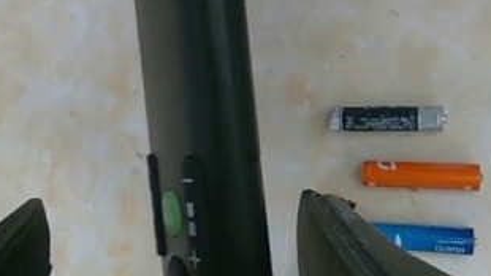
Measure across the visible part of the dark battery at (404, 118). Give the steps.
Actual size ≈ 4.3 cm
Opposite edges: (330, 118), (445, 118)
Size in the image = 445 - 330 = 115 px
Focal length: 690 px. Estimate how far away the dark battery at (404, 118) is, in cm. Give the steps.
Depth = focal length · actual size / size in the image = 690 · 4.3 / 115 = 25.8 cm
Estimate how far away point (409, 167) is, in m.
0.261
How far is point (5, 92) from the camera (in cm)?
32.7
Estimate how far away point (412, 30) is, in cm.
27.4
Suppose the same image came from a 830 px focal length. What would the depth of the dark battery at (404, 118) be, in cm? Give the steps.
Depth = focal length · actual size / size in the image = 830 · 4.3 / 115 = 31.0 cm
